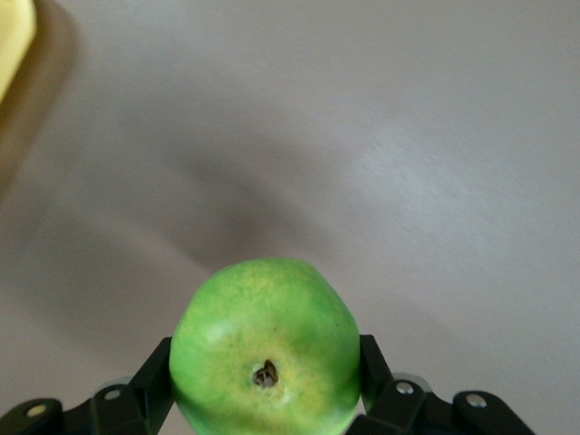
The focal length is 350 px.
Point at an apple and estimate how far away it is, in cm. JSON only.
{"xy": [265, 355], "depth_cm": 11.2}
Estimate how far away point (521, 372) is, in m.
0.30
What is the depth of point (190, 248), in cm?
31.0
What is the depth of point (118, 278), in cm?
32.1
